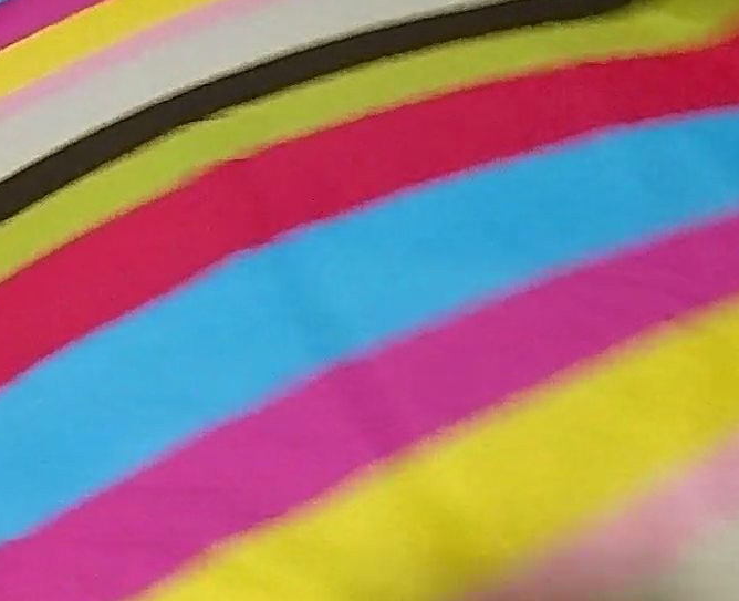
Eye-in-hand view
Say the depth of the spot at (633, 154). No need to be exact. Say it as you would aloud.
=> Two hundred eighty-three millimetres
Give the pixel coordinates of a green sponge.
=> Not in the image
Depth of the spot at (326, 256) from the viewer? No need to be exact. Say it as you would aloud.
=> Two hundred fifty-five millimetres
